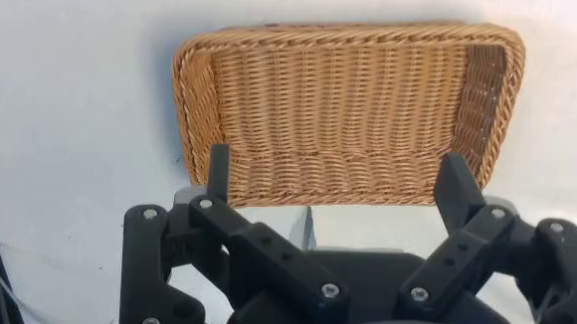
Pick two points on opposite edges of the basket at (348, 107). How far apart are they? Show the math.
Physical size ≈ 29.5 cm
Edge pixels: (178, 116), (512, 112)
Size in pixels = sqrt((512 - 178)^2 + (116 - 112)^2) = 334 px
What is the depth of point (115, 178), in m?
0.68
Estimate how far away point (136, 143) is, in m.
0.64
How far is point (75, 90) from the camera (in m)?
0.60
